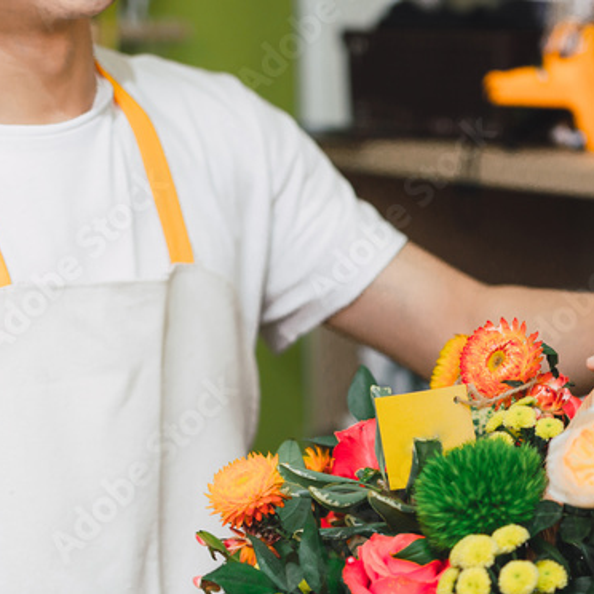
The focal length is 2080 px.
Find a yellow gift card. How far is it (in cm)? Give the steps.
Location: (420, 425)
Edge pixels: (379, 454), (467, 395)
Size in pixels = √((467 - 379)² + (454 - 395)²) = 106 px
True size ≈ 6.3 cm
Distance = focal length · true size / size in pixels = 2080 · 6.3 / 106 = 123.6 cm
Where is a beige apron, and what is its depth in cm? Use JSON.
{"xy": [51, 516], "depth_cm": 163.7}
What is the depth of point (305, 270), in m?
1.818
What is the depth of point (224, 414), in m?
1.747
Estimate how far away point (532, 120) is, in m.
2.615
